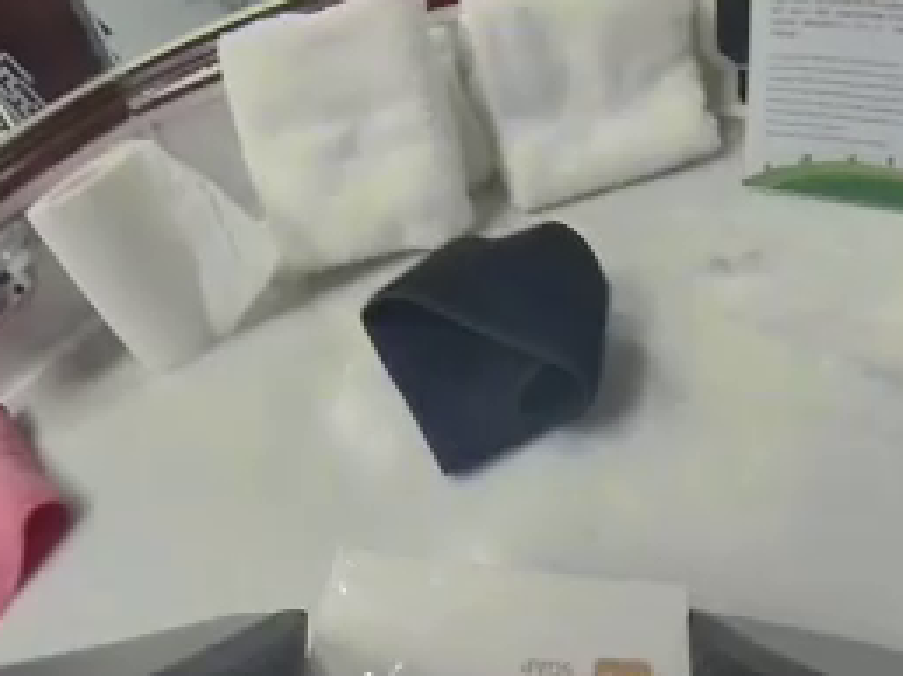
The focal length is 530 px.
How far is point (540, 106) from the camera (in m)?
0.273
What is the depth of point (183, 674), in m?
0.061
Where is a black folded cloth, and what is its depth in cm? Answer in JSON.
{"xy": [498, 330], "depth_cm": 16.4}
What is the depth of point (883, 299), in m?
0.179
